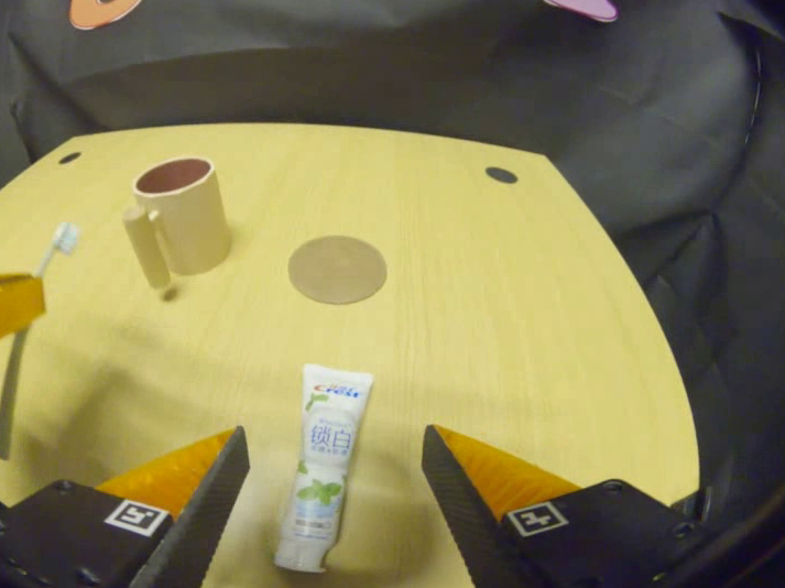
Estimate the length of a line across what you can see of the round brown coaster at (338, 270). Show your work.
True size ≈ 8.8 cm
Edges: (287, 270), (386, 270)
Size in the image = 386 − 287 = 99 px
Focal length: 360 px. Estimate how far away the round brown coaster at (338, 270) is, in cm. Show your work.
Depth = focal length × true size / size in the image = 360 × 8.8 / 99 = 32.0 cm
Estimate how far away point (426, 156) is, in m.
0.52
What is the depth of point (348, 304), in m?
0.28
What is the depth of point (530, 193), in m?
0.46
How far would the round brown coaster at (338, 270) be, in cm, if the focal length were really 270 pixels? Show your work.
Depth = focal length × true size / size in the image = 270 × 8.8 / 99 = 24.0 cm
